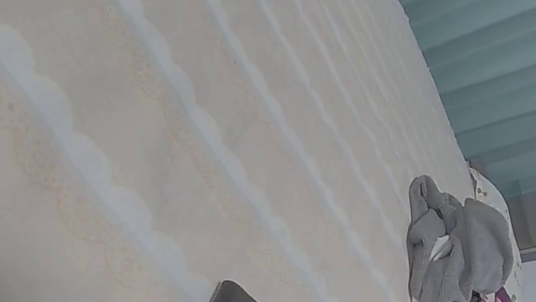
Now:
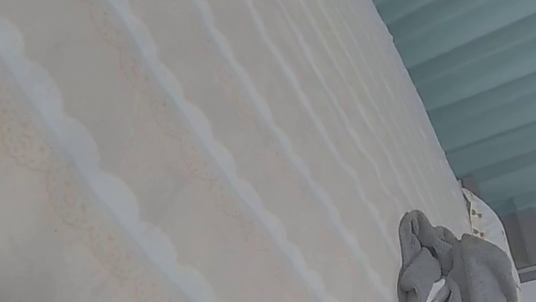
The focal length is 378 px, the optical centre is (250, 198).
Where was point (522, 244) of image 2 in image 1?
[525, 225]
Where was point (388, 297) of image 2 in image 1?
[399, 244]
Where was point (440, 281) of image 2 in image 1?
[444, 237]
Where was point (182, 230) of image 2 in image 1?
[249, 157]
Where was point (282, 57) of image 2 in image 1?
[314, 33]
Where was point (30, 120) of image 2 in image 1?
[149, 64]
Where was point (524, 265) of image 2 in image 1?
[526, 245]
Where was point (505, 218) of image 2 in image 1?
[510, 200]
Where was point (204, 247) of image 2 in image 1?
[263, 172]
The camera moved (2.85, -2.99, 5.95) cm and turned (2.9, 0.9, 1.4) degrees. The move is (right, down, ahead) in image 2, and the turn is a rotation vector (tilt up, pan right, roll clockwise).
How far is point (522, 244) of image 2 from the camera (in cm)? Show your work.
Match in image 1: (525, 225)
Lens distortion: too large to triangulate
Depth ≈ 136.7 cm
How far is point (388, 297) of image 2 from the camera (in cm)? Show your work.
Match in image 1: (399, 244)
Lens distortion: too large to triangulate
Depth ≈ 37.5 cm
